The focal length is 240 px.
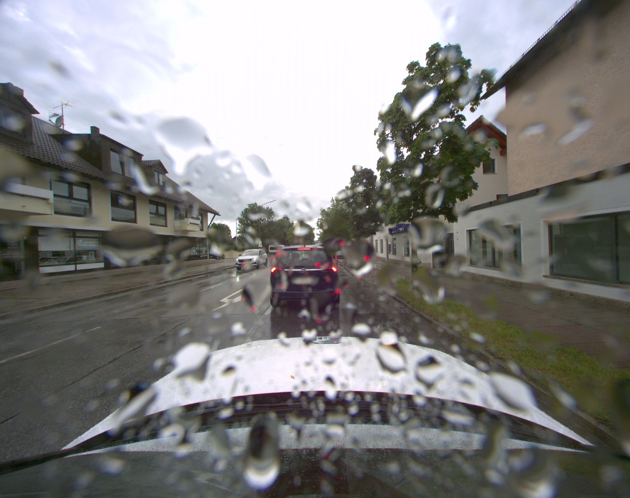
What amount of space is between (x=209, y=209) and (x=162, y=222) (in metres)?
7.06

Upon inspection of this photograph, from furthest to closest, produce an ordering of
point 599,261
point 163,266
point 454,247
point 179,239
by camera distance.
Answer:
point 179,239
point 163,266
point 454,247
point 599,261

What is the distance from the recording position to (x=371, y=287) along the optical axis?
30.5 ft

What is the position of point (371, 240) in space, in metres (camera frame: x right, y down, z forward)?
(7.84, -1.07, 35.86)

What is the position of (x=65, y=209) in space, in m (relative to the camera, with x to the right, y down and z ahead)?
(-14.89, -2.19, 13.82)

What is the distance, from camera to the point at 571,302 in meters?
5.63

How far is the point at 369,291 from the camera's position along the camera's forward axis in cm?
812

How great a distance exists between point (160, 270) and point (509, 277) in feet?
70.5

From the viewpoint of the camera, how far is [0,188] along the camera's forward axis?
9.80m

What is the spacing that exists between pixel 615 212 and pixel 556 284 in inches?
84.8

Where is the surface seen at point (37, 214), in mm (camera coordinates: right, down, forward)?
(-13778, -1585, 11533)

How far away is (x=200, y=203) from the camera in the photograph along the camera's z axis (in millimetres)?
29034

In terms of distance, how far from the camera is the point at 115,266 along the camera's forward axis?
16470 mm

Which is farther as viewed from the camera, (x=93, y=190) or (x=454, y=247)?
(x=93, y=190)

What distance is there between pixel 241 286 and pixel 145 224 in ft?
49.9

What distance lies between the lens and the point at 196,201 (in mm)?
28700

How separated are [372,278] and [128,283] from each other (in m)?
12.3

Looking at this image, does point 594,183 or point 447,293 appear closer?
point 594,183

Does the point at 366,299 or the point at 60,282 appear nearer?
the point at 60,282

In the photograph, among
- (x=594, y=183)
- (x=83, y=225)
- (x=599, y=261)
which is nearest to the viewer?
(x=594, y=183)

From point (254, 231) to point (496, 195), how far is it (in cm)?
3868

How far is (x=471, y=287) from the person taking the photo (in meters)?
8.09

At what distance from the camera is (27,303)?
757 cm
